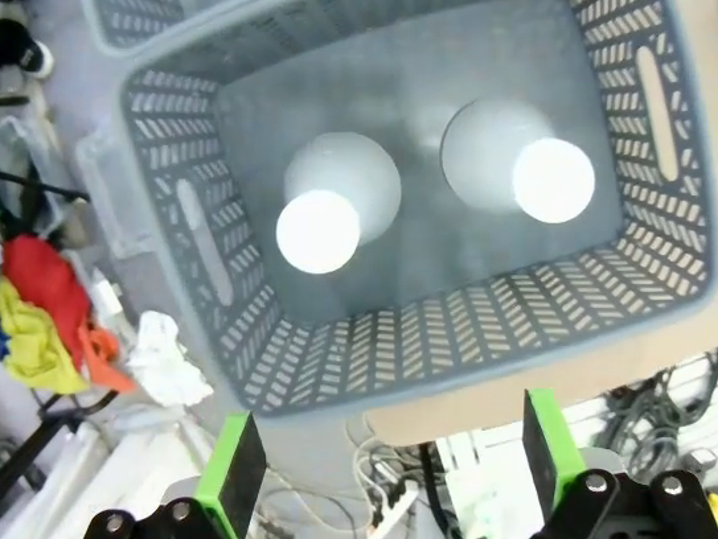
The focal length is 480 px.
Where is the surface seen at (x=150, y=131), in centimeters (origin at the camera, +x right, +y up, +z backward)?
(-11.9, 8.0, -24.9)

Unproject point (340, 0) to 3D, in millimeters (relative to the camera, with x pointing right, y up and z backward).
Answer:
(-9, 141, -225)

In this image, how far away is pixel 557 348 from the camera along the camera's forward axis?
0.25 m

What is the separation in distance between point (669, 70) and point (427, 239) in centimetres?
21.0

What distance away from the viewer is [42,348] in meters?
1.15

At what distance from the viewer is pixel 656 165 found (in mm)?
265

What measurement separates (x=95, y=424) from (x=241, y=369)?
64.68 inches

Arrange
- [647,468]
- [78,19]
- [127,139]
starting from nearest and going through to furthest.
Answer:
[127,139] < [647,468] < [78,19]

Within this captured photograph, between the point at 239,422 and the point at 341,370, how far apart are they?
0.17 m

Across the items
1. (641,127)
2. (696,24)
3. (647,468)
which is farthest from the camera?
(647,468)

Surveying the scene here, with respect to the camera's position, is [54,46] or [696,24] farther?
[54,46]

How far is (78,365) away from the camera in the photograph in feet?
3.88

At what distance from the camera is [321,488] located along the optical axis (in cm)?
155.2

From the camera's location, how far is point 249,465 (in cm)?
12.7

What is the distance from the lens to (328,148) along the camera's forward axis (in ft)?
1.02

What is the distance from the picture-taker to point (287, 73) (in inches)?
12.84

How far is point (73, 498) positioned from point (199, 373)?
2.063 feet

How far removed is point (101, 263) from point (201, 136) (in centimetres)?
123.0

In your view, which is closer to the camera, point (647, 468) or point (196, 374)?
point (647, 468)

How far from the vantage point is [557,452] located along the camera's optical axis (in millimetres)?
99

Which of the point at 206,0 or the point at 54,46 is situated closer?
the point at 206,0

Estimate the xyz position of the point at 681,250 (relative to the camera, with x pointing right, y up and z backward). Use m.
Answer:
(0.208, 0.013, -0.260)

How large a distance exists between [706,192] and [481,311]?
0.17 metres
